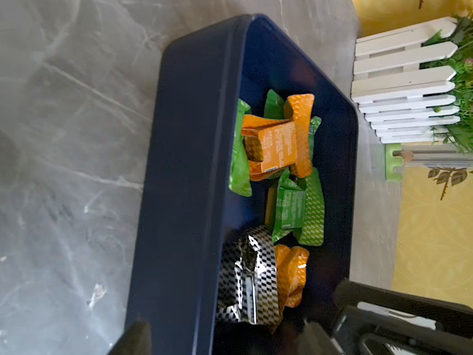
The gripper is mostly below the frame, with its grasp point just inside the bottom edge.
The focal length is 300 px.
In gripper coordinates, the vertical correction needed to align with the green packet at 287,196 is 2.0 inches down.
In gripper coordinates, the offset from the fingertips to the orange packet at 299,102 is 2.7 inches to the right, 0.8 inches up and 7.5 inches forward.
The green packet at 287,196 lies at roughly 10.3 inches from the camera.
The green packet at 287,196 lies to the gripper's right.
